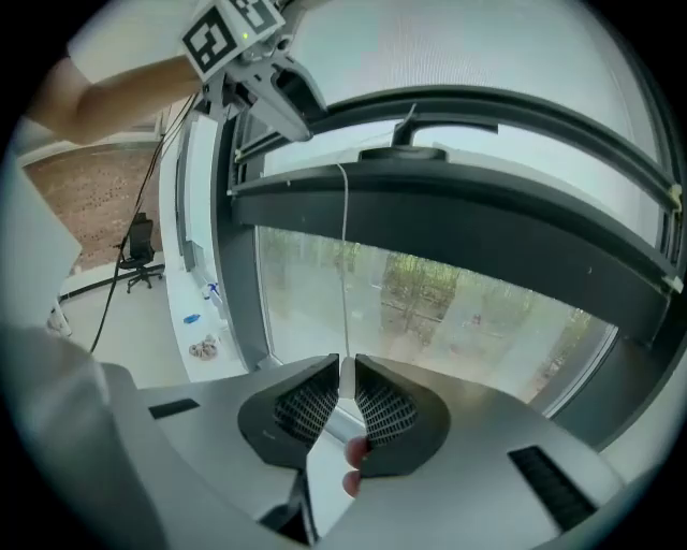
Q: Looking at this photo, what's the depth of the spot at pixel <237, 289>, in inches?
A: The spot at pixel <237, 289> sits about 18.3 in away.
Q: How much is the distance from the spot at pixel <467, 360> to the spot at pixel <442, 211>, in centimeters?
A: The distance is about 26.6 cm.
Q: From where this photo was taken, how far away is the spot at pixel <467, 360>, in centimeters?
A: Its depth is about 23.1 cm.
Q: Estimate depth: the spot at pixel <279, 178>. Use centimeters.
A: I'd estimate 22.8 cm.
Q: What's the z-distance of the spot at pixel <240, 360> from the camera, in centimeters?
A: Depth: 55.4 cm.
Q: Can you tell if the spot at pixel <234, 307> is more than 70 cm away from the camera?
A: no
